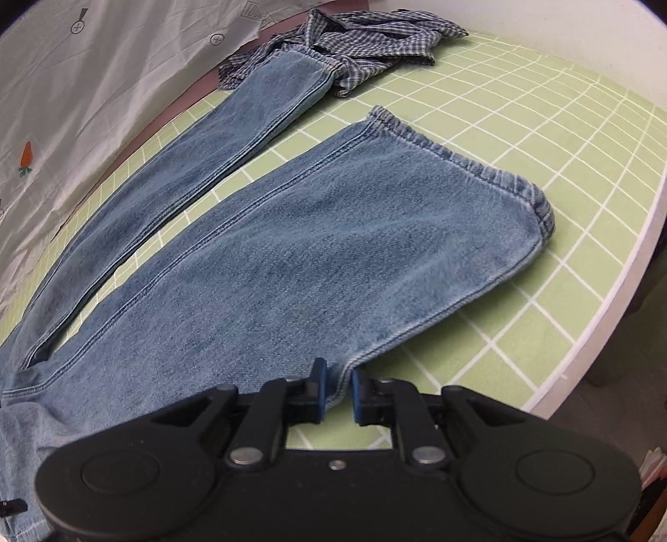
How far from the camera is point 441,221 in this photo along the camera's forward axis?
0.195m

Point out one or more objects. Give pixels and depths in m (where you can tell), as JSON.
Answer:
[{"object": "white printed sheet", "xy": [84, 91]}, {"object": "crumpled checked shirt", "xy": [358, 42], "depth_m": 0.364}]

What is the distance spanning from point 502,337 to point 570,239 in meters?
0.092

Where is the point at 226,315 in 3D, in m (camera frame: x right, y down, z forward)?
(-0.082, 0.015, 0.210)

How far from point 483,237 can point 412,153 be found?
10.4 centimetres

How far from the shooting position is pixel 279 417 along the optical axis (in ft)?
0.240

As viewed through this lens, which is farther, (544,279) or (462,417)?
(544,279)

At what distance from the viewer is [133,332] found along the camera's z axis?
23.5cm

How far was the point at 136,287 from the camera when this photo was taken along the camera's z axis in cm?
25.9

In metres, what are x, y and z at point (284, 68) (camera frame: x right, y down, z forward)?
(-0.071, -0.274, 0.307)

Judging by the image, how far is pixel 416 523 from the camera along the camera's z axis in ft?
0.130

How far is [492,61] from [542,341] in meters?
0.389

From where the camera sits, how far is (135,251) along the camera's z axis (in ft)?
0.982

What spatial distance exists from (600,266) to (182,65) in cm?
68.2

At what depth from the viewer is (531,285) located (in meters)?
0.168

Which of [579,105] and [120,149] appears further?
[120,149]

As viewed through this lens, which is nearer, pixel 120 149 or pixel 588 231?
pixel 588 231

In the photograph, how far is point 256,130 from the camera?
1.045 feet
